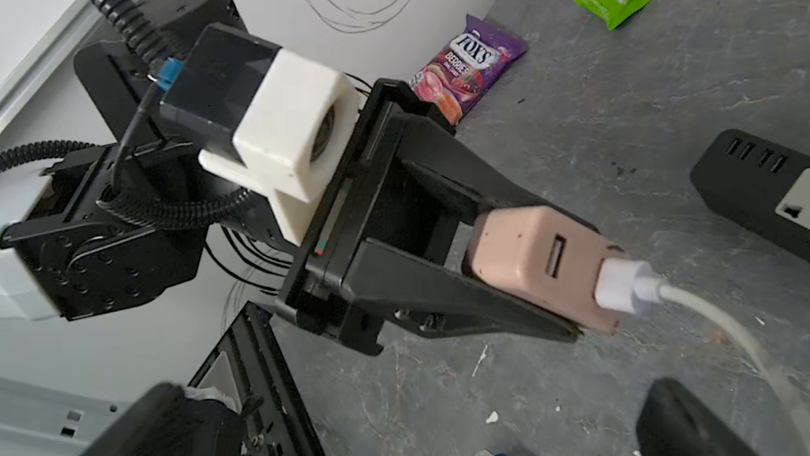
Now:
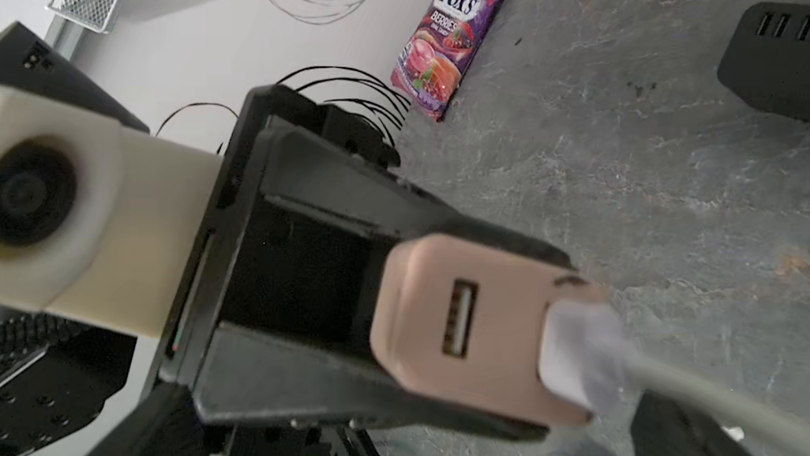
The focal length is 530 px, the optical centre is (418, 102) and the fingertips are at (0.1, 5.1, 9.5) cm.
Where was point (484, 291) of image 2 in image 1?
[568, 244]
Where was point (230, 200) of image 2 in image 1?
[360, 157]
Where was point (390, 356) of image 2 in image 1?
[515, 269]
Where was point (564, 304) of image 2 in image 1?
[612, 260]
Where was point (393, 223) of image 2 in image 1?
[495, 195]
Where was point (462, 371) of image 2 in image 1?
[553, 285]
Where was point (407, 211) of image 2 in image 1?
[507, 190]
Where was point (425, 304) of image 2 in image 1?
[540, 243]
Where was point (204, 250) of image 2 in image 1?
[341, 188]
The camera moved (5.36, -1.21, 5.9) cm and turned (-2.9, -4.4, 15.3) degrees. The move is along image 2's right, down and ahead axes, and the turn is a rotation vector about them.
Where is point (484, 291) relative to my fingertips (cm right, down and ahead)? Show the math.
Match in image 1: (568, 244)
Lens distortion: small
Without the rotation = (568, 244) rotated by (2.9, 4.4, -15.3) degrees = (640, 169)
Shift in x = 640 - 484 = 156 px
Pixels from centre = 640 - 418 = 222 px
Depth = (focal length · move right - pixels from centre · move ahead) / shift = (530 · 5.36 - 222 · 5.9) / 156 = (2840.8 - 1309.8) / 156 = 1531 / 156 = 9.8 cm
Right of the camera ≈ 1.2 cm
Down from the camera ≈ 3.3 cm
From the fingertips = (right, down, depth) - fingertips = (1.2, 3.3, 9.8) - (0.1, 5.1, 9.5) = (1.1, -1.8, 0.3) cm
Between the fingers? maybe
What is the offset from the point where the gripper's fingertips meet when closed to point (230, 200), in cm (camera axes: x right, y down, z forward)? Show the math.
Match in image 1: (360, 157)
Lens distortion: small
Without the rotation = (360, 157) rotated by (2.9, 4.4, -15.3) degrees = (413, 138)
Shift in x = 413 - 230 = 183 px
Pixels from centre = 413 - 418 = -5 px
Depth = (focal length · move right - pixels from centre · move ahead) / shift = (530 · 5.36 - (-5) · 5.9) / 183 = (2840.8 - (-29.5)) / 183 = 2870.3 / 183 = 15.7 cm
Right of the camera ≈ -5.6 cm
Down from the camera ≈ 2.7 cm
From the fingertips = (right, down, depth) - fingertips = (-5.6, 2.7, 15.7) - (0.1, 5.1, 9.5) = (-5.7, -2.4, 6.2) cm
Between the fingers? no
